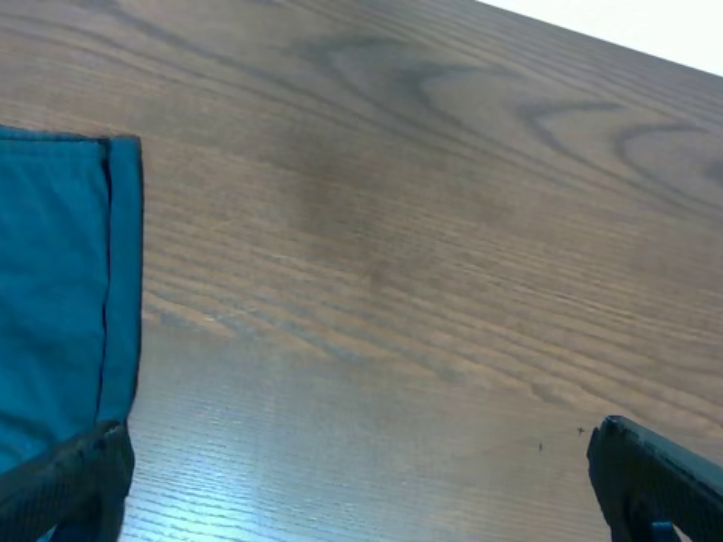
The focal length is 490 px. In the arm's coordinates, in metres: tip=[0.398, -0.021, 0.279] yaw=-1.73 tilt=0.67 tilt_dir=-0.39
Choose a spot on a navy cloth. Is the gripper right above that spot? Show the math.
Navy cloth: at (8, 204)
Where the gripper would land: (293, 387)
Gap right in the image ≈ -0.212 m
Gap up in the image ≈ 0.129 m
Image right, in the arm's axes = (cos(yaw), sin(yaw)) = (cos(-1.73), sin(-1.73)) = (-0.159, -0.987)
Image up, in the arm's axes = (-sin(yaw), cos(yaw)) = (0.987, -0.159)
Move = gap right × image right + gap up × image up = -0.212 × (-0.159, -0.987) + 0.129 × (0.987, -0.159) = (0.161, 0.189) m
Goal = tip + move = (0.398, -0.021) + (0.161, 0.189) = (0.559, 0.168) m
Length of the move = √(0.161² + 0.189²) = 0.248 m
Lined up (within 0.02 m)? 0.248 ≥ 0.02, so no
